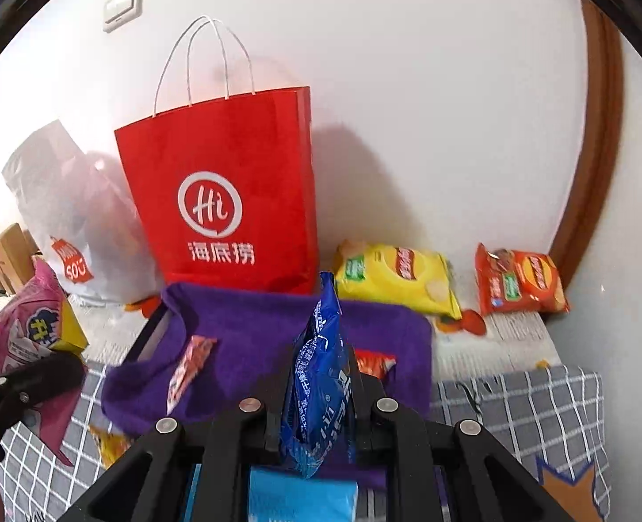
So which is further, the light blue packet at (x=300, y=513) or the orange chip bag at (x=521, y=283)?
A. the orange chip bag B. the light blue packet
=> A. the orange chip bag
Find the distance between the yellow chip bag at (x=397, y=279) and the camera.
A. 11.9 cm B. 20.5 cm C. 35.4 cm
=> C. 35.4 cm
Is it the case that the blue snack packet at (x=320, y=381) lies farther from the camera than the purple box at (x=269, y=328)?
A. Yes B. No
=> B. No
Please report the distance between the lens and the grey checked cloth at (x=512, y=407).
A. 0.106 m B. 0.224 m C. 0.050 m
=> B. 0.224 m
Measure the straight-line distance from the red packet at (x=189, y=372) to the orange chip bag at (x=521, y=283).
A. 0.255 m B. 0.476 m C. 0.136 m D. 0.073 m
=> B. 0.476 m
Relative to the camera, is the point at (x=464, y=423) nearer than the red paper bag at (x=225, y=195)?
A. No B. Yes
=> B. Yes
